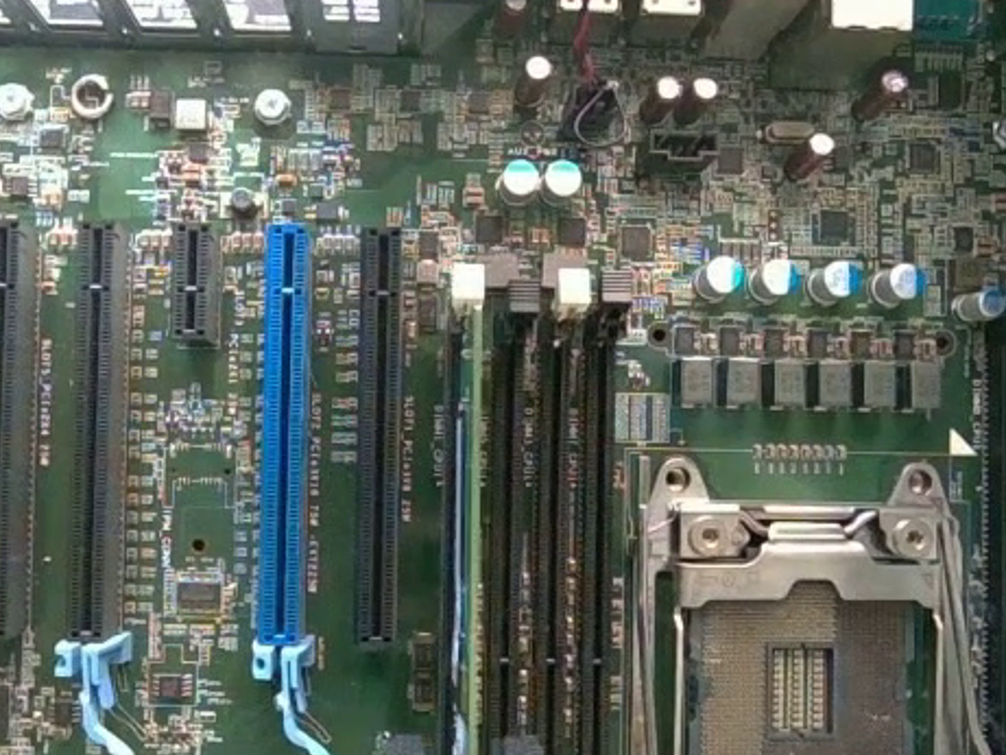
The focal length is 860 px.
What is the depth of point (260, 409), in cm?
19.5
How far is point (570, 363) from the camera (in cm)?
19.3
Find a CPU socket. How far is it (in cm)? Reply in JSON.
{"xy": [806, 694], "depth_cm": 19.4}
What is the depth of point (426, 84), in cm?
19.7
